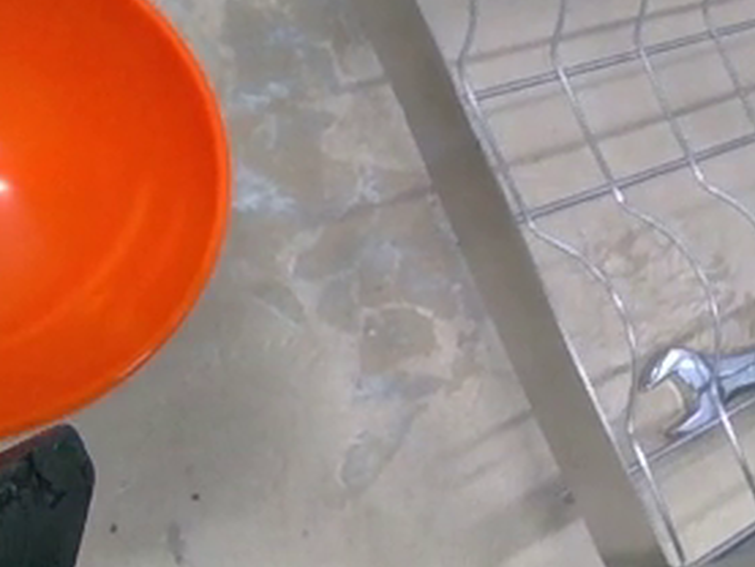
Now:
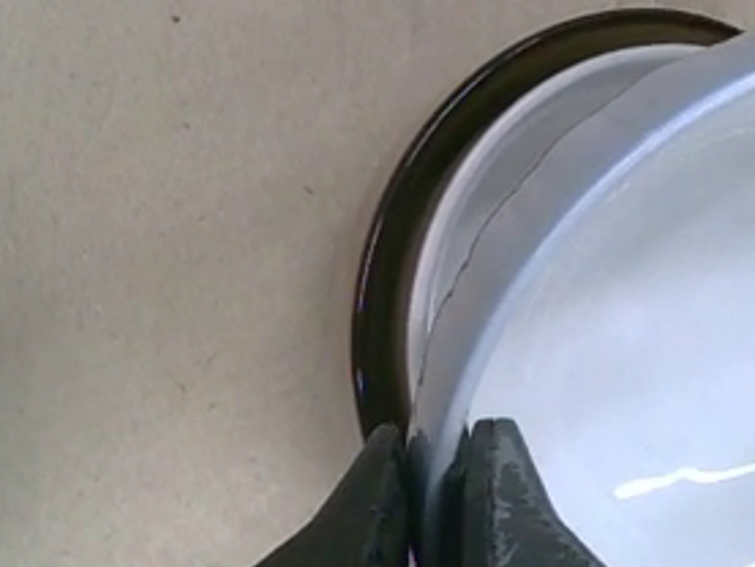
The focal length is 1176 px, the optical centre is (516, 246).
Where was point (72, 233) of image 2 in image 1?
out of view
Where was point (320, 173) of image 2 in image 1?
out of view
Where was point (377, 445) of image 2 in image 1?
on the gripper
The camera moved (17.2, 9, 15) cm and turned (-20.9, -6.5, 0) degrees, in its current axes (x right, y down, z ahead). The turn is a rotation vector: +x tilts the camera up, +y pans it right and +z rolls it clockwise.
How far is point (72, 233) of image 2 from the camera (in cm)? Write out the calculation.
In image 1: out of view, so can't triangulate
Depth ≈ 25.2 cm
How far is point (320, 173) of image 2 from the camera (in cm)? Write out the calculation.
In image 1: out of view, so can't triangulate
Depth ≈ 27.5 cm
